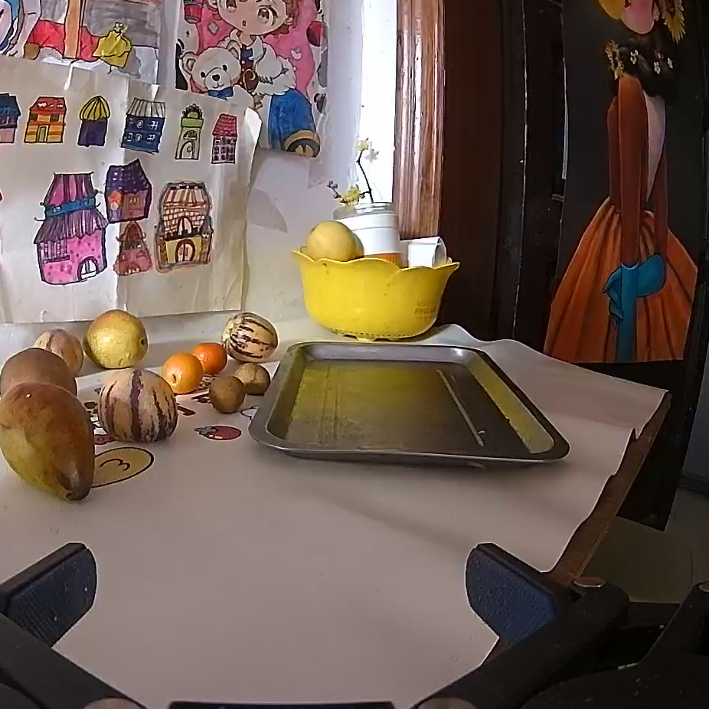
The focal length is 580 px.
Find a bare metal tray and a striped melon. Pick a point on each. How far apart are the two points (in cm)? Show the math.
Bare metal tray: pixel (409, 408), depth ≈ 44.3 cm
Striped melon: pixel (137, 406), depth ≈ 34.2 cm
Offset in the image plane ≈ 18.8 cm
Depth offset = 44.3 - 34.2 = 10.1 cm
Distance = √(offset in the image plane² + depth offset²) = √(18.8² + 10.1²) = 21.3 cm
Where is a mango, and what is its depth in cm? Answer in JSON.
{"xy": [45, 440], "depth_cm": 26.6}
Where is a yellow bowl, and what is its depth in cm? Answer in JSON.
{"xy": [374, 297], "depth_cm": 63.6}
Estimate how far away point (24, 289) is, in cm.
49.8
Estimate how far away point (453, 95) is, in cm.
70.3
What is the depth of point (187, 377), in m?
0.448
